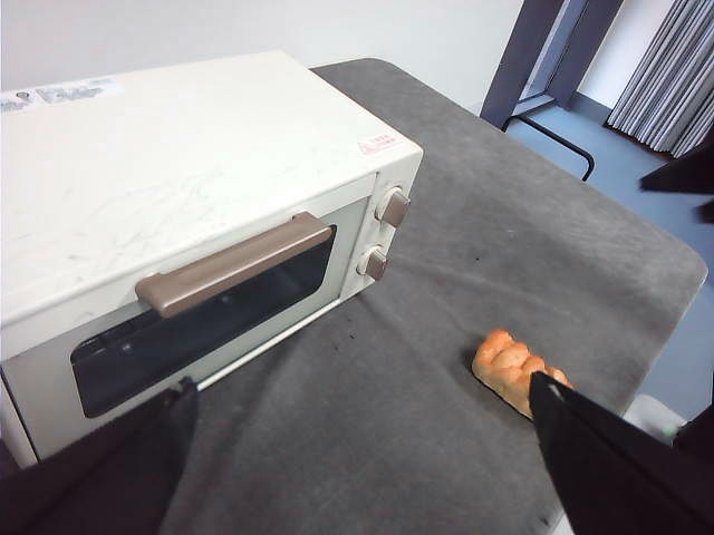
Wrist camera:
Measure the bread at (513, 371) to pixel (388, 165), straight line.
Roughly 24.8 centimetres
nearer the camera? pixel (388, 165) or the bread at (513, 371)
Pixel (388, 165)
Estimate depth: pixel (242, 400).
Roughly 46.6 centimetres
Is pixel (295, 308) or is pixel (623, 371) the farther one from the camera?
Pixel (623, 371)
